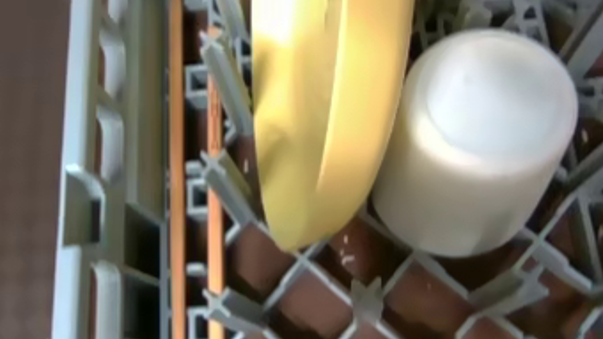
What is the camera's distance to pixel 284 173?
0.880 feet

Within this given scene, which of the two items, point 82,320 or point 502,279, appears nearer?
point 82,320

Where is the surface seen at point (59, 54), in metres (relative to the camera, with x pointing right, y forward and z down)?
(-0.150, 0.347, -0.071)

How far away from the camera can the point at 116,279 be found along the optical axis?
0.762 feet

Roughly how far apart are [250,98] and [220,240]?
0.077m

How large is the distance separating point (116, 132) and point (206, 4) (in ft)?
0.382

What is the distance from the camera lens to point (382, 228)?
28.5 centimetres

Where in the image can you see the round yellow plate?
(325,43)

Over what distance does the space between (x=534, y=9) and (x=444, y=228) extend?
0.143 metres

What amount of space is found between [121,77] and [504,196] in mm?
173

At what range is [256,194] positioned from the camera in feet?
0.991

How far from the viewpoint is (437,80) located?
0.652 ft

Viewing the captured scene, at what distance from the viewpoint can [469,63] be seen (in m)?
0.199

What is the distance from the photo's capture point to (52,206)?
0.314 metres

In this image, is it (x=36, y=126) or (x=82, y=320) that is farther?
(x=36, y=126)

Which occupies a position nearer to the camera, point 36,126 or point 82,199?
point 82,199

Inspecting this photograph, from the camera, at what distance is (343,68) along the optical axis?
0.137m

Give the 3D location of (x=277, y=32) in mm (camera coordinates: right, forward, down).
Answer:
(-12, 287, -67)
